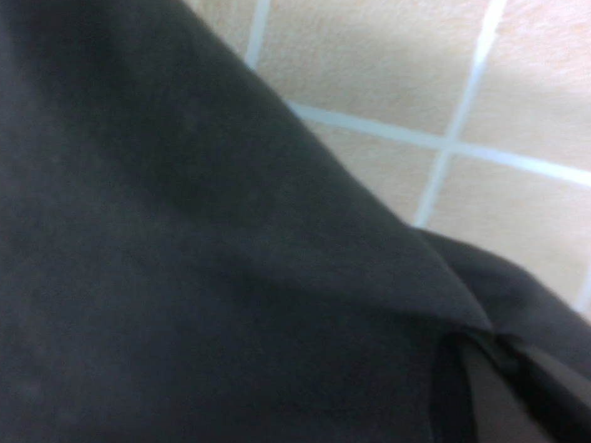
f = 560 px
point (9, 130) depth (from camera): 11 centimetres
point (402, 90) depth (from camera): 12 centimetres
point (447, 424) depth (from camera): 11 centimetres
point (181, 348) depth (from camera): 13 centimetres
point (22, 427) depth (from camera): 13 centimetres
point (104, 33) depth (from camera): 11 centimetres
